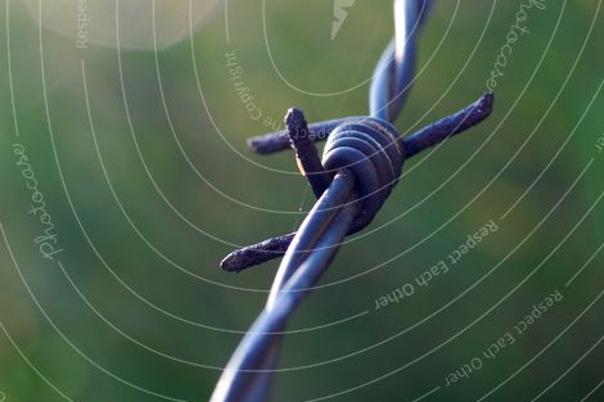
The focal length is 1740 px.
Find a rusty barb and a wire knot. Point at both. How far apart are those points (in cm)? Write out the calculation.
Rusty barb: at (339, 161), depth ≈ 19.2 cm
Wire knot: at (366, 159), depth ≈ 19.1 cm
Gap in the image plane ≈ 0.3 cm
Depth gap = 19.2 - 19.1 = 0.1 cm
Straight-line distance = sqrt(gap in the image plane^2 + depth gap^2) = sqrt(0.3^2 + 0.1^2) = 0.3 cm
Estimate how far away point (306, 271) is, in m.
0.184
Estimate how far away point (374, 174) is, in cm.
19.2
